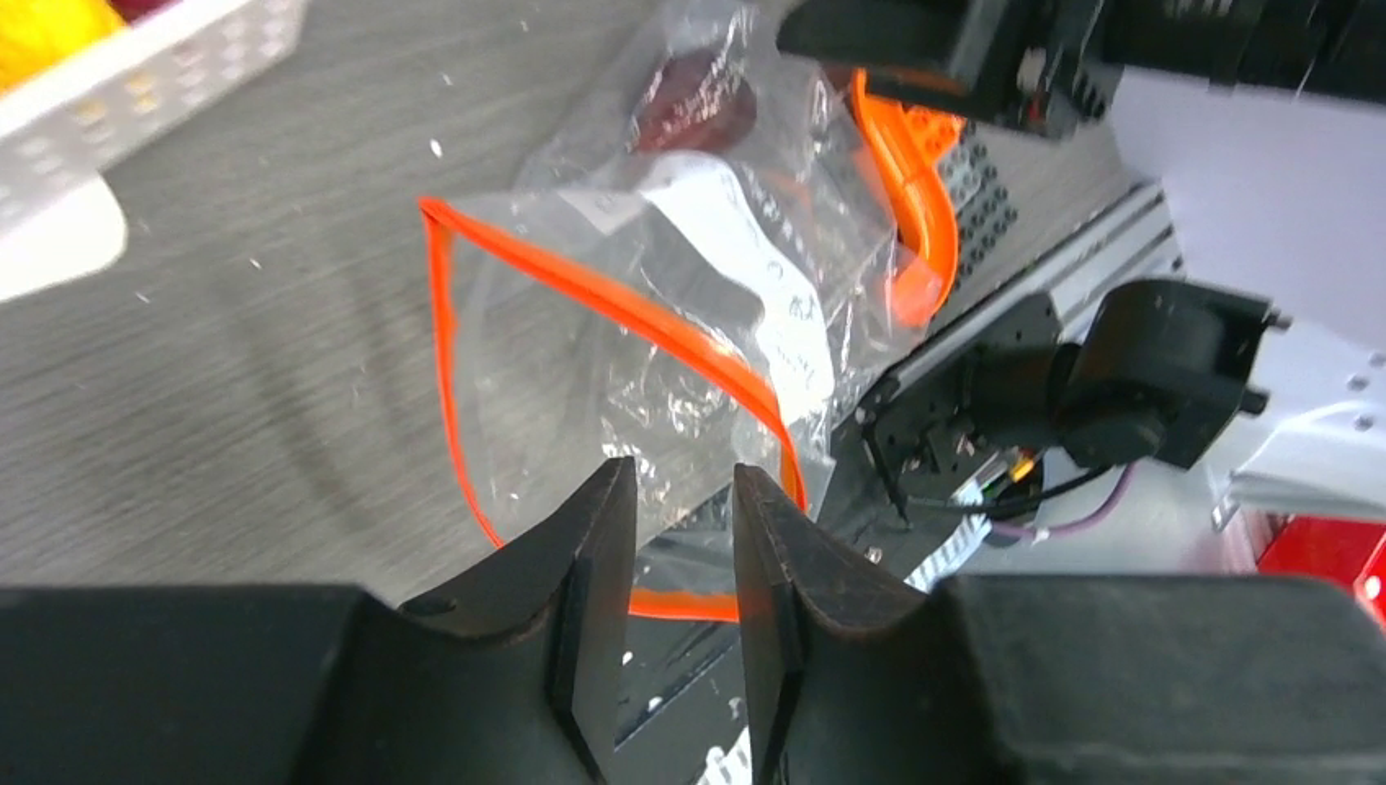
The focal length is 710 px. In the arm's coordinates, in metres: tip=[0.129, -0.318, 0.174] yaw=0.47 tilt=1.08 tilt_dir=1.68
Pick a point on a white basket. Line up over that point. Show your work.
White basket: pixel (131, 77)
Where the gripper would land: (467, 471)
Offset right in the image ~ -0.106 m
Offset up in the image ~ 0.101 m
Image right, in the arm's axes = (cos(yaw), sin(yaw)) = (cos(0.47), sin(0.47)) = (0.892, 0.453)
Image up, in the arm's axes = (-sin(yaw), cos(yaw)) = (-0.453, 0.892)
Move = offset right * image right + offset up * image up = -0.106 * (0.892, 0.453) + 0.101 * (-0.453, 0.892) = (-0.140, 0.042) m
New position = tip + move = (0.129, -0.318) + (-0.140, 0.042) = (-0.011, -0.276) m
Length of the move = sqrt((-0.140)**2 + 0.042**2) = 0.146 m
Lined up to begin with (within 0.02 m)? 0.146 >= 0.02, so no
